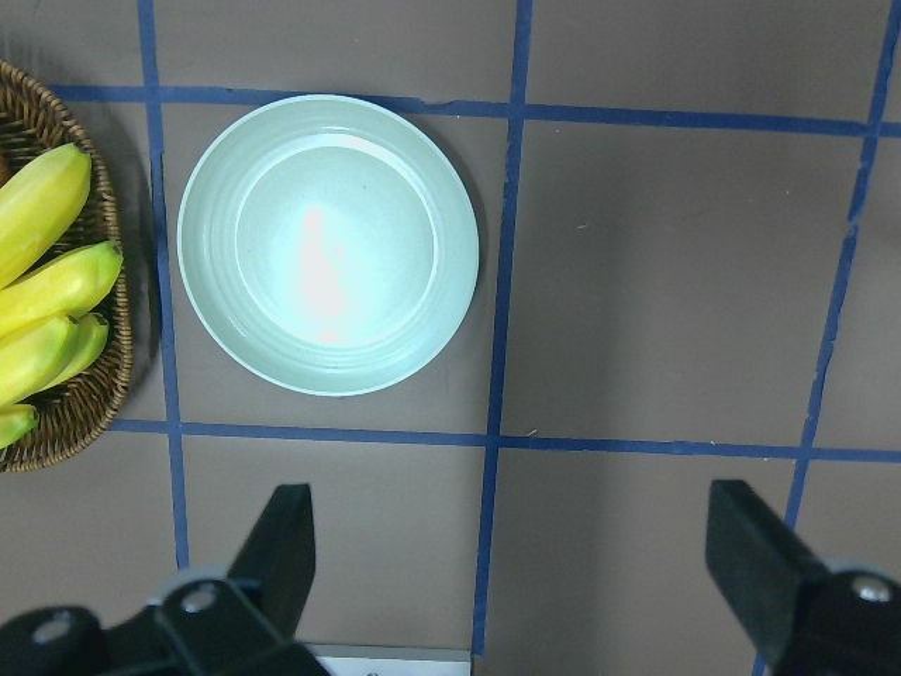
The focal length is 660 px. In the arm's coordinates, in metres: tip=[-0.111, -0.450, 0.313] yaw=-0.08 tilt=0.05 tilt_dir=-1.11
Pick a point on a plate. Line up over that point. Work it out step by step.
Plate: at (330, 238)
Spot straight below the gripper: (477, 286)
Gap right in the picture ≈ -0.100 m
Gap up in the picture ≈ 0.032 m
Picture right, in the arm's axes = (cos(yaw), sin(yaw)) = (cos(-0.08), sin(-0.08)) = (0.997, -0.080)
Picture up, in the arm's axes = (-sin(yaw), cos(yaw)) = (0.080, 0.997)
Move = gap right × picture right + gap up × picture up = -0.100 × (0.997, -0.080) + 0.032 × (0.080, 0.997) = (-0.097, 0.040) m
Goal = tip + move = (-0.111, -0.450) + (-0.097, 0.040) = (-0.208, -0.410) m
Length of the move = √((-0.097)² + 0.040²) = 0.105 m
Lined up to begin with (within 0.02 m)? 0.105 ≥ 0.02, so no
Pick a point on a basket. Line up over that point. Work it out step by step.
Basket: at (76, 409)
Spot straight below the gripper: (477, 286)
Gap right in the picture ≈ -0.283 m
Gap up in the picture ≈ -0.082 m
Picture right, in the arm's axes = (cos(yaw), sin(yaw)) = (cos(-0.08), sin(-0.08)) = (0.997, -0.080)
Picture up, in the arm's axes = (-sin(yaw), cos(yaw)) = (0.080, 0.997)
Move = gap right × picture right + gap up × picture up = -0.283 × (0.997, -0.080) + (-0.082) × (0.080, 0.997) = (-0.289, -0.059) m
Goal = tip + move = (-0.111, -0.450) + (-0.289, -0.059) = (-0.400, -0.509) m
Length of the move = √((-0.289)² + (-0.059)²) = 0.295 m
Lined up to begin with (within 0.02 m)? 0.295 ≥ 0.02, so no
